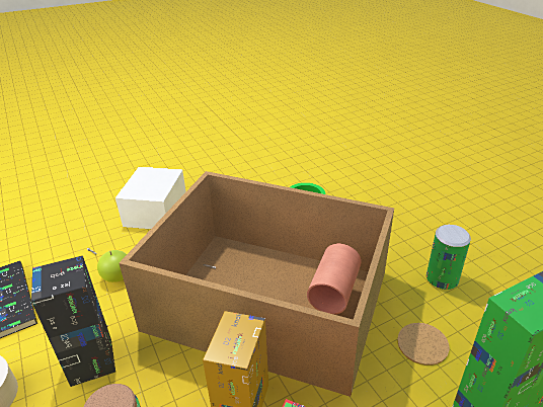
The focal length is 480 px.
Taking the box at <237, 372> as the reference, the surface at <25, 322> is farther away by 0.27 m.
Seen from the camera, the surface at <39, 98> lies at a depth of 1.78 m.
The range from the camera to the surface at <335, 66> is 2.00 m.
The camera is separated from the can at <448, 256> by 0.90 m.
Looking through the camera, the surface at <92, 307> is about 0.73 m away.
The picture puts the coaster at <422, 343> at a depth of 0.84 m.
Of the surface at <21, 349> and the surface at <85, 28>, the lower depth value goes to the surface at <21, 349>.
